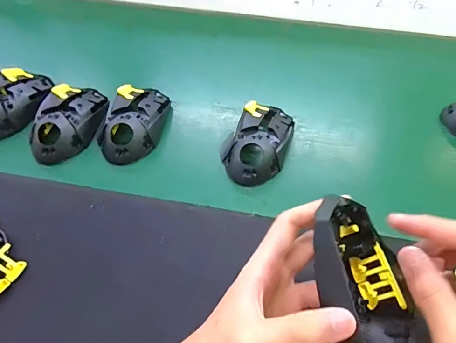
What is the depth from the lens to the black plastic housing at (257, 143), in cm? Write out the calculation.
Opposite edges: (272, 106), (244, 186)
Real size across the view ≈ 9.8 cm
Size in pixels = sqrt((272 - 244)^2 + (186 - 106)^2) = 85 px
Focal length ≈ 370 px
Distance from the camera = focal length * real size / size in pixels = 370 * 9.8 / 85 = 42.7 cm
